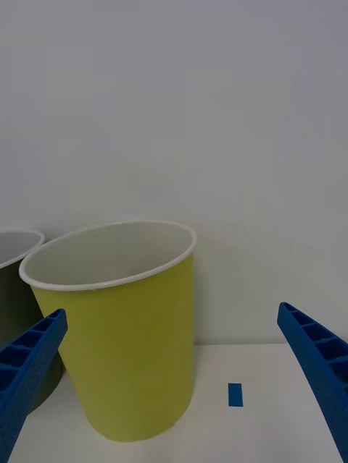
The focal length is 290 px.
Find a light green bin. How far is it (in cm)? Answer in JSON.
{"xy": [122, 340], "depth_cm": 28.1}
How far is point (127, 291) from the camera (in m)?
0.258
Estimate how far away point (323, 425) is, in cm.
33.5
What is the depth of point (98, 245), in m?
0.432
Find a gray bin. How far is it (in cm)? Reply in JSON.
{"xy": [14, 290], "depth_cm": 34.2}
